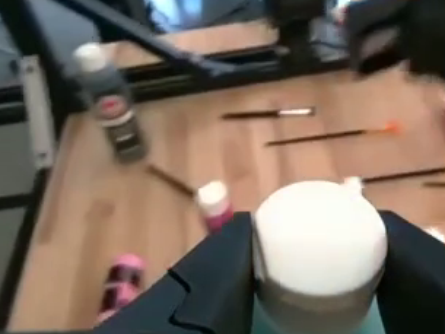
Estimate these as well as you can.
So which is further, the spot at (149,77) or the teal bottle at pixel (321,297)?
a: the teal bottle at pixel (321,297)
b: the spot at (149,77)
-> b
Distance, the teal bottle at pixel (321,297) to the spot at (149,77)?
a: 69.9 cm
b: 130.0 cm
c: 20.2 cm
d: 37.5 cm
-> a
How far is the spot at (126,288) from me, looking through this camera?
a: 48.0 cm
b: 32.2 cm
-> a
